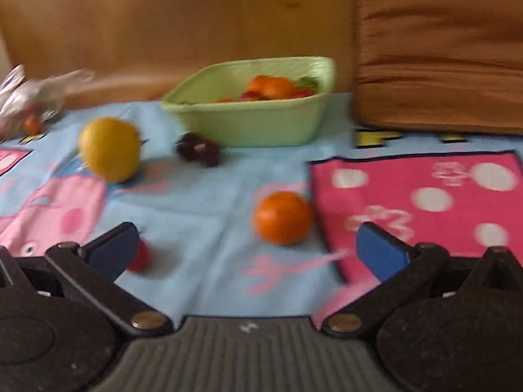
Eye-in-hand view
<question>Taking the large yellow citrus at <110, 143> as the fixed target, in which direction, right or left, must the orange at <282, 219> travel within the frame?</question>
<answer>Left</answer>
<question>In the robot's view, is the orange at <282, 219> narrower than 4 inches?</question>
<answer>Yes</answer>
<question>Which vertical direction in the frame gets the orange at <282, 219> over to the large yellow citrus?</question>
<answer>Up</answer>
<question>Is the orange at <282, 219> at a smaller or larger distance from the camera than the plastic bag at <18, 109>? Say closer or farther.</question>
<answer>Closer</answer>
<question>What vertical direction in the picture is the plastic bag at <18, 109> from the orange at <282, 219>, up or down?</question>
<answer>Up</answer>
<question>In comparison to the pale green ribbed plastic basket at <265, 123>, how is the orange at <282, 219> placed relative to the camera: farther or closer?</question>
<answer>Closer</answer>
